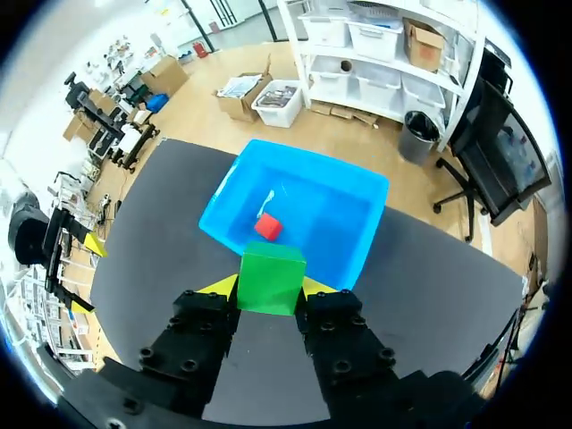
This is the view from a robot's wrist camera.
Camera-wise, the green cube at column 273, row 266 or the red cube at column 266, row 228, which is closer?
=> The green cube, it seems.
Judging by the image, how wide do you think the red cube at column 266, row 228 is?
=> 38 millimetres
